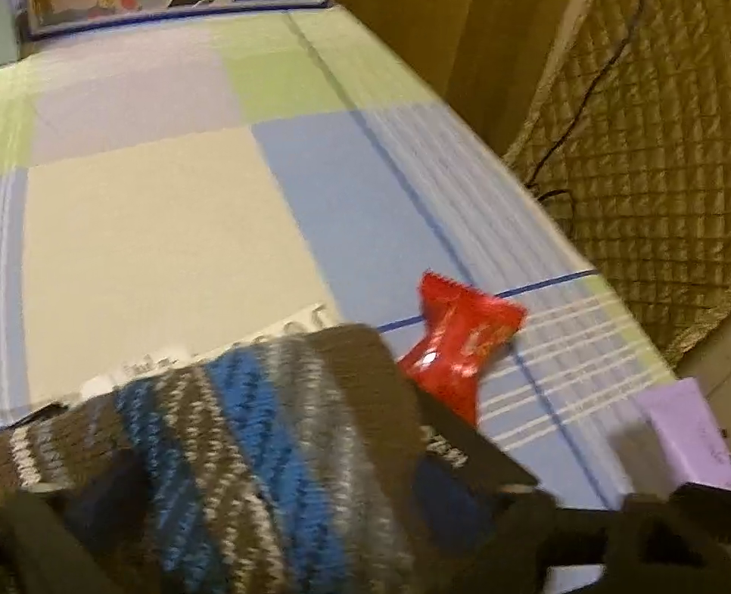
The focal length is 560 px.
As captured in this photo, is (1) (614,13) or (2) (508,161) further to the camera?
(2) (508,161)

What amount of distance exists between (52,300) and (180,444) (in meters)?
0.155

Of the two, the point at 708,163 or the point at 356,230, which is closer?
the point at 356,230

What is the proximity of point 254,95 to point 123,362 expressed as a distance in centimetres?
22.9

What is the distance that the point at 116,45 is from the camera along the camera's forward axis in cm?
40.7

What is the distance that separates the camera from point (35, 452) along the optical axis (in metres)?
0.130

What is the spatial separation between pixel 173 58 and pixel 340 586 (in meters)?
0.408

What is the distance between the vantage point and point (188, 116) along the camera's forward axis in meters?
0.351

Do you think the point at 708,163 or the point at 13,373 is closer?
the point at 13,373

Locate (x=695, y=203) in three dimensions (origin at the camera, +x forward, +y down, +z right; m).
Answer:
(0.624, -0.120, 0.425)

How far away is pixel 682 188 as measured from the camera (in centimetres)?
63.9

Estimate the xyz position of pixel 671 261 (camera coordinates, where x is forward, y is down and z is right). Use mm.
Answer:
(672, -51, 411)

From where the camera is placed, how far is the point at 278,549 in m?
0.119

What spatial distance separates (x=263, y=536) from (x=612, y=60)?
76.8 centimetres

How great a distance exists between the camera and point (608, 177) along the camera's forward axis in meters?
0.737

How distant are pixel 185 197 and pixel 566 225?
670 mm

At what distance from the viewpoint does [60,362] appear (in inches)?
8.79

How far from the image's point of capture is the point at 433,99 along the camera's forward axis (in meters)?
0.417

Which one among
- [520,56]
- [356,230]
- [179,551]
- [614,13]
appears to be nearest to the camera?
[179,551]

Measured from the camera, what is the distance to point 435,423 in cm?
18.9

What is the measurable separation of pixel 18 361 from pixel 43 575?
0.636 ft

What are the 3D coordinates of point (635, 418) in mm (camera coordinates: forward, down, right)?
(264, 60, 142)

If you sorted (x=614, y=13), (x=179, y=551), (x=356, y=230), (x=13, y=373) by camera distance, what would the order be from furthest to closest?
(x=614, y=13) → (x=356, y=230) → (x=13, y=373) → (x=179, y=551)
